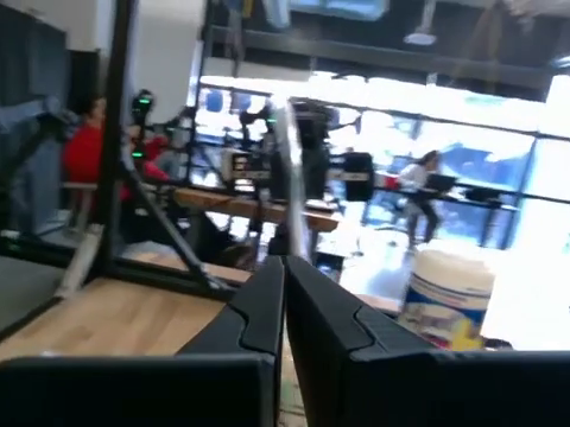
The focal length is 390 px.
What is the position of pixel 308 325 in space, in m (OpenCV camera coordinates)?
(0.005, 0.024, 0.084)

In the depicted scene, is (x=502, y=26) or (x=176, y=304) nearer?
(x=176, y=304)

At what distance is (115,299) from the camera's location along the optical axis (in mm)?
660

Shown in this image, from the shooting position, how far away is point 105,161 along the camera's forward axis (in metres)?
0.692

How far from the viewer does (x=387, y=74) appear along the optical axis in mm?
4073

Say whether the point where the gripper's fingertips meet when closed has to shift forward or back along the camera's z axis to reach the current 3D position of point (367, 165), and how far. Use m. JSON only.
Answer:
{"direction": "forward", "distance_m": 0.401}

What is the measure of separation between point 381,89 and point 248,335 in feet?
14.247

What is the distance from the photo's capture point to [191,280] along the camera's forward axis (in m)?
0.756

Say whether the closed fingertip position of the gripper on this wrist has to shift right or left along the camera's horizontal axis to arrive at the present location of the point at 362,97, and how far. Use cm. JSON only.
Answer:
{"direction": "right", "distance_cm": 80.6}

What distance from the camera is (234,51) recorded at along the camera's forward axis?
364.4cm

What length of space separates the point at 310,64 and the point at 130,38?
3722mm

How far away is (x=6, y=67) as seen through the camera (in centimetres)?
260.8

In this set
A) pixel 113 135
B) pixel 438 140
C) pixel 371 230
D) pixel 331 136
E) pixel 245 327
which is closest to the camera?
pixel 245 327

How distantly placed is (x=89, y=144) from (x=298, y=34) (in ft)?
9.099

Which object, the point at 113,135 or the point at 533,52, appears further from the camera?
the point at 533,52

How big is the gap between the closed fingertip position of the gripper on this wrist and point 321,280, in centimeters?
2.1

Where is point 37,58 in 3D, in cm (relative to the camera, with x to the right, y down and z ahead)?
(-195.9, -122.8, 287.8)

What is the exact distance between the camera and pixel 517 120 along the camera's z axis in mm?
3994

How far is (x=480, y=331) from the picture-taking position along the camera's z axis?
0.502 m

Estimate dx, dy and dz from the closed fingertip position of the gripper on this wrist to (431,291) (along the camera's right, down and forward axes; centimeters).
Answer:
(18.0, 7.9, 38.8)

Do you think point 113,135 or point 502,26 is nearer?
point 113,135

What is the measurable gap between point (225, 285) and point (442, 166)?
3.895m

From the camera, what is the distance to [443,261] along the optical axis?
1.649 feet

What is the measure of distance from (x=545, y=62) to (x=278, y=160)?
4.459m

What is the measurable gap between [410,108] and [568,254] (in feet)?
7.220

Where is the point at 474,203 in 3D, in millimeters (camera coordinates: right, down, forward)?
(1936, -105, 4126)

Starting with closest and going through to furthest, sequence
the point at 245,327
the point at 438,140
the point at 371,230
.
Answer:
1. the point at 245,327
2. the point at 371,230
3. the point at 438,140
